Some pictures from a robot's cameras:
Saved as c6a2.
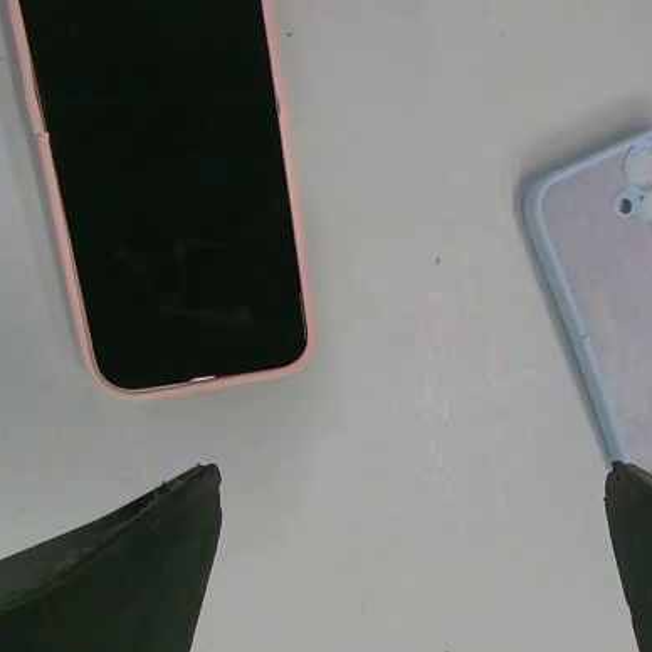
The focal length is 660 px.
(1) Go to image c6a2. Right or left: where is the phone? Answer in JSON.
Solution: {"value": "left"}
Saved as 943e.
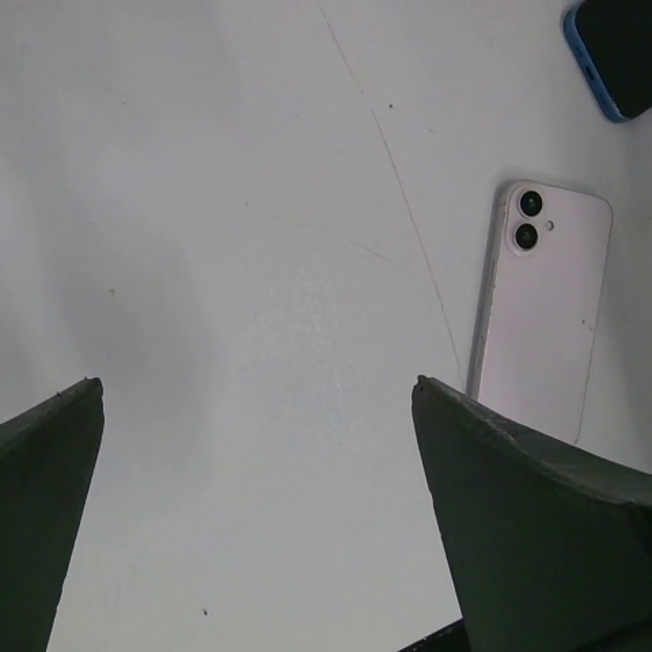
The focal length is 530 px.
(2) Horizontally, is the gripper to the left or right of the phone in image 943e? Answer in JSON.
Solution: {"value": "left"}
